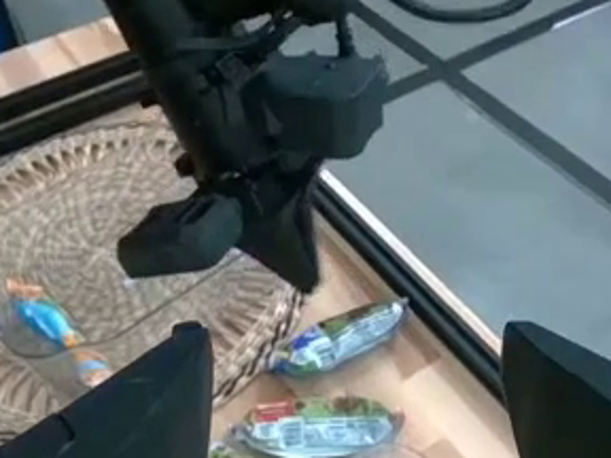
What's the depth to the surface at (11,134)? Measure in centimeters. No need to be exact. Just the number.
75
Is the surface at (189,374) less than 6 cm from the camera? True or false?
false
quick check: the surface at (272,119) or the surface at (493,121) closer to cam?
surface at (272,119)
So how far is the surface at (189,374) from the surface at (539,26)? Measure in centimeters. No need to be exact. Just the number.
265
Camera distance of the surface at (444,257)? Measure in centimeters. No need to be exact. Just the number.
174
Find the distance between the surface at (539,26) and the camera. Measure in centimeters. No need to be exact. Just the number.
249
